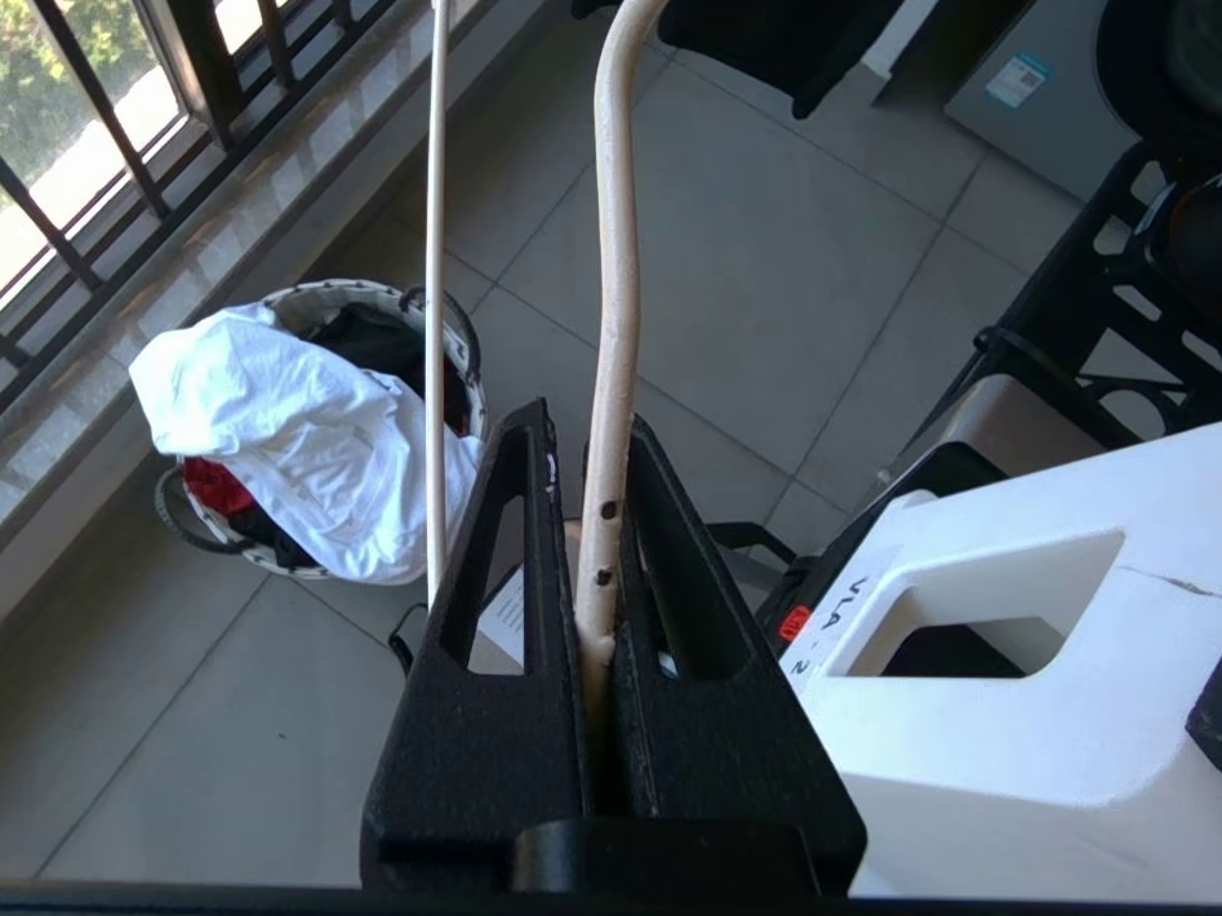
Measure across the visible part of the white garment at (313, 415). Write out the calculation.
Physical size ≈ 19.2 cm
Edge pixels: (255, 498), (351, 364)
Apparent size = √((351 - 255)² + (498 - 364)²) = 165 px
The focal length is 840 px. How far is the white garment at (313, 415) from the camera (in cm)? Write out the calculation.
Depth = focal length × physical size / apparent size = 840 × 19.2 / 165 = 97.7 cm
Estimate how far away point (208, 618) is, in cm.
125.4
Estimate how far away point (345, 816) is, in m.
1.212
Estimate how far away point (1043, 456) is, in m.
0.453
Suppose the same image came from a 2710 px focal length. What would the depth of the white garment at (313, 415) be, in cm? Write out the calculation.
Depth = focal length × physical size / apparent size = 2710 × 19.2 / 165 = 315.3 cm
